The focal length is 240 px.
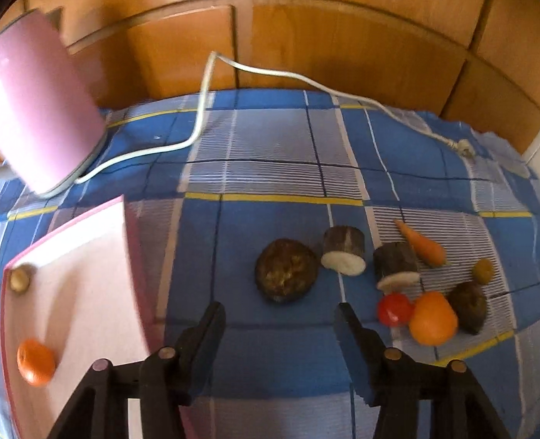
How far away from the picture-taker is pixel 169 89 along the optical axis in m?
0.322

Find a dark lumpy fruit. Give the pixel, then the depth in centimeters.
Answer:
(468, 306), 13.0 centimeters

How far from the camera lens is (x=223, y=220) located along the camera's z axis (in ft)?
0.624

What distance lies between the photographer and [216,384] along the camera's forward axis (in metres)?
0.120

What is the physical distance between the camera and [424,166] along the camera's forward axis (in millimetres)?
242

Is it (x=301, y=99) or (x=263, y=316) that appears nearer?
(x=263, y=316)

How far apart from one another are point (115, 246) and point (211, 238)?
0.086 metres

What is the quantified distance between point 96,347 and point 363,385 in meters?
0.178

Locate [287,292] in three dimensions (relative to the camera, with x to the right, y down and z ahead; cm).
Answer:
(1.1, 4.5, 14.3)

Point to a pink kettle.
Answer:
[36,114]

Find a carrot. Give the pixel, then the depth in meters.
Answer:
(421,244), 0.176 meters

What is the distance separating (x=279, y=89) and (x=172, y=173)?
202 millimetres

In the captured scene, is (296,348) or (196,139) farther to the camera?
(196,139)

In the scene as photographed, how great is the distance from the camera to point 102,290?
0.148 m

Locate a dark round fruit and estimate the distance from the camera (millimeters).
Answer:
(285, 275), 145 millimeters

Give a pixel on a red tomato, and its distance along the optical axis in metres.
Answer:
(394, 309), 0.137 metres

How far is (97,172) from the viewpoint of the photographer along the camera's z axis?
0.722ft

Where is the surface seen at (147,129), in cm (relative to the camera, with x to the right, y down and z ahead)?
(-16.1, -12.2, 26.6)

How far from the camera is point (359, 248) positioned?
6.01 inches

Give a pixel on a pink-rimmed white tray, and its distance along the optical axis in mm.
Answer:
(87, 283), 150 mm

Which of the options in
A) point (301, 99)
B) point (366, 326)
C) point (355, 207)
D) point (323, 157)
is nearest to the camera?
point (366, 326)

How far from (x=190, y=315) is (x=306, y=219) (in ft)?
0.386

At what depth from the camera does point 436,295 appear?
12.9cm
